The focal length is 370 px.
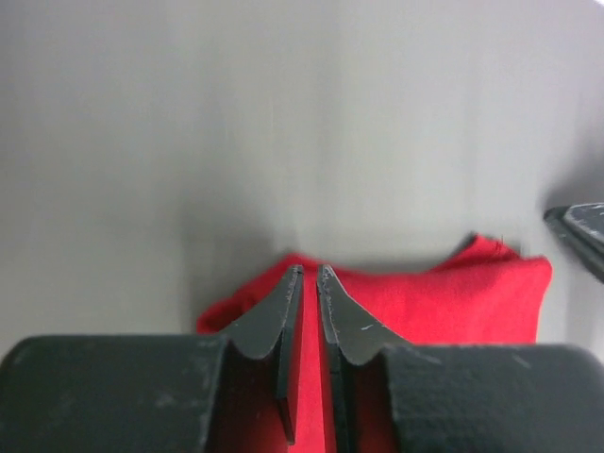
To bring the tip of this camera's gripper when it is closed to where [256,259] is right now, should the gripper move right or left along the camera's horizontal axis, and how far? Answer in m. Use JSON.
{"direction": "left", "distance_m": 0.023}

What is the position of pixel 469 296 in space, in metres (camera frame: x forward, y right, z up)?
(0.220, 0.098, -0.042)

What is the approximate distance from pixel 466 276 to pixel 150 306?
17.7 cm

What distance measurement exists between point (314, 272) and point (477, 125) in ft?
0.481

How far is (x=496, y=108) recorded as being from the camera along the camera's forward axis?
24.2cm

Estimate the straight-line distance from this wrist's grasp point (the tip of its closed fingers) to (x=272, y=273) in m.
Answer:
0.023

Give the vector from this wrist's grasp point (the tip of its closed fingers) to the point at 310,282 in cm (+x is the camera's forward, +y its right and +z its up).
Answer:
(2.2, 0.1, -0.7)

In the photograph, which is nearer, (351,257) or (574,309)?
(351,257)

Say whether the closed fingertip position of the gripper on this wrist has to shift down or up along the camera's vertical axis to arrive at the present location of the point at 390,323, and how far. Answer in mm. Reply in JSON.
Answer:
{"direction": "down", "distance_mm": 31}

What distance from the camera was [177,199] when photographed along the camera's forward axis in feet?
0.466

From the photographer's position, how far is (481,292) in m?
0.226

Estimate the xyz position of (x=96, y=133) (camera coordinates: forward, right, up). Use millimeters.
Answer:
(126, -72, 32)

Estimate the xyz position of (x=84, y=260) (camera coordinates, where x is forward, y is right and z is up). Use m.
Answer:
(0.127, -0.077, -0.012)

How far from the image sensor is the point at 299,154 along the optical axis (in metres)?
0.168

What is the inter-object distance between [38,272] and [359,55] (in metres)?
0.162

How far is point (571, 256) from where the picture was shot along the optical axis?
0.319 metres

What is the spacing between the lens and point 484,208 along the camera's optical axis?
0.246 meters

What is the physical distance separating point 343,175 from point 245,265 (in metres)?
0.065

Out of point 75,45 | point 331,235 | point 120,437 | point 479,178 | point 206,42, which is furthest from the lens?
point 479,178

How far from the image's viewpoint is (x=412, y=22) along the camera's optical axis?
7.69 inches

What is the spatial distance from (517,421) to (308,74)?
16.2 centimetres

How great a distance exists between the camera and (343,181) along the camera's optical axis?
18.3cm

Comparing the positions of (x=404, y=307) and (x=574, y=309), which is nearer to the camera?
(x=404, y=307)

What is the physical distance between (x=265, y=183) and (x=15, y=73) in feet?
0.299

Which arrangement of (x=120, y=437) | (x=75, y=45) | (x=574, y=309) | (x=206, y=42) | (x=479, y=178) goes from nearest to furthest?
(x=120, y=437)
(x=75, y=45)
(x=206, y=42)
(x=479, y=178)
(x=574, y=309)

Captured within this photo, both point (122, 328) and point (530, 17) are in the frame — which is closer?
point (122, 328)

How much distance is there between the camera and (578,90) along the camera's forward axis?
0.966ft
